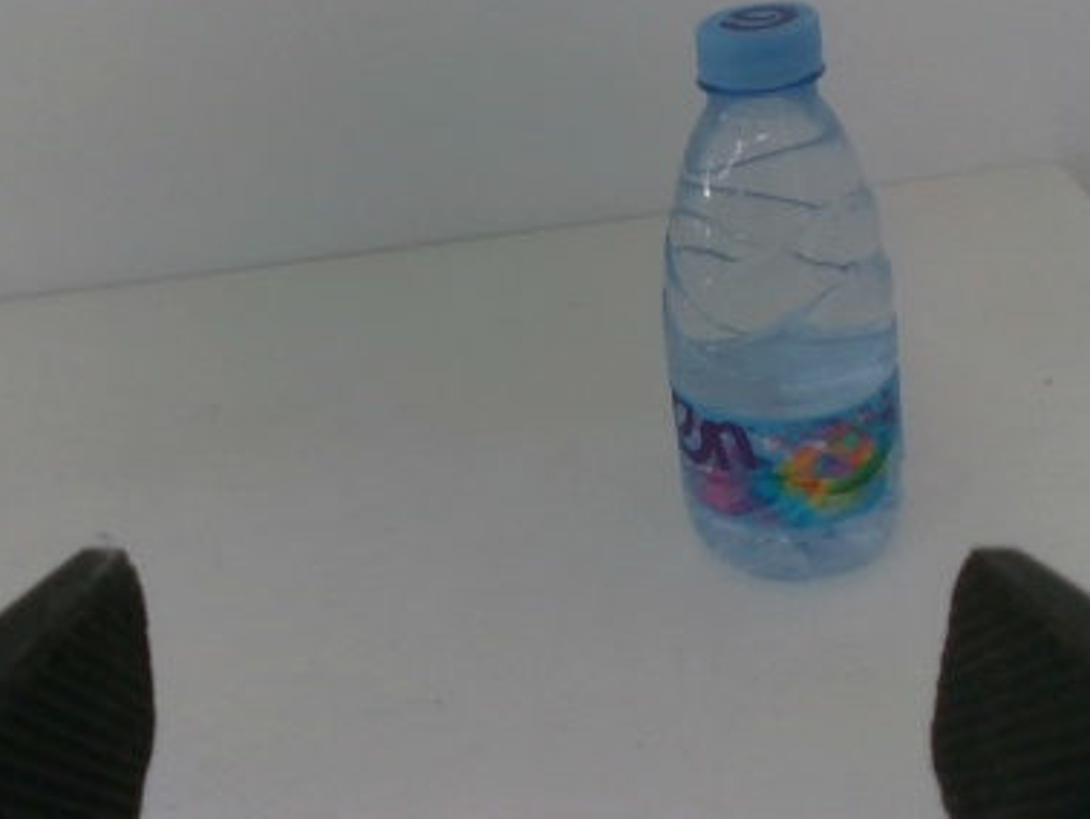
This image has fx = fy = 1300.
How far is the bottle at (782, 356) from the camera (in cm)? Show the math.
Actual size ≈ 15.9 cm
Opposite edges: (744, 6), (807, 574)
Size in pixels = √((807 - 744)² + (574 - 6)²) = 571 px
Distance from the camera = focal length × actual size / size in pixels = 1300 × 15.9 / 571 = 36.2 cm
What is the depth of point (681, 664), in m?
0.360
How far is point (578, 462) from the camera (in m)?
0.453
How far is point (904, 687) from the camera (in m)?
0.338
